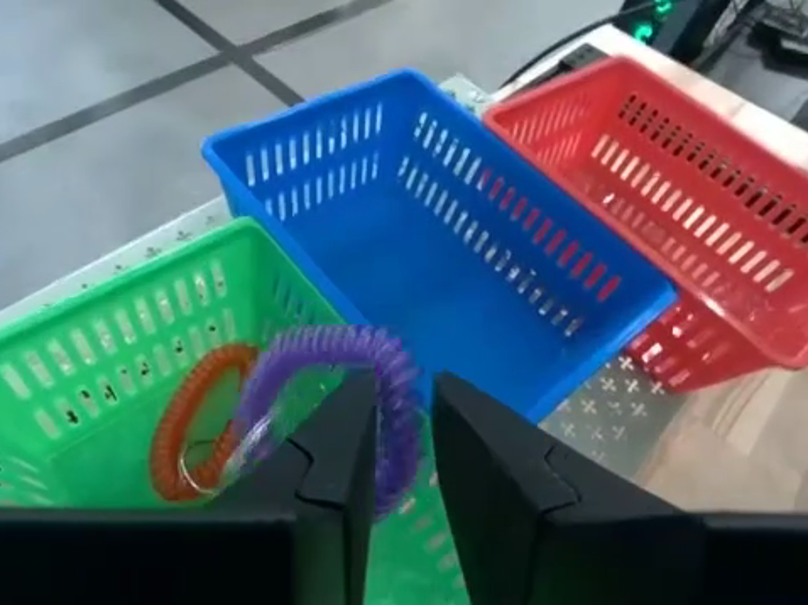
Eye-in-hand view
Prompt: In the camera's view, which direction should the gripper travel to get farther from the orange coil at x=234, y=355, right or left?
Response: Right

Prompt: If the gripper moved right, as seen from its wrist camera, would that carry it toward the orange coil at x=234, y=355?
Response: No

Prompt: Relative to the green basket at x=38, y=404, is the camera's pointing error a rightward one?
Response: Yes

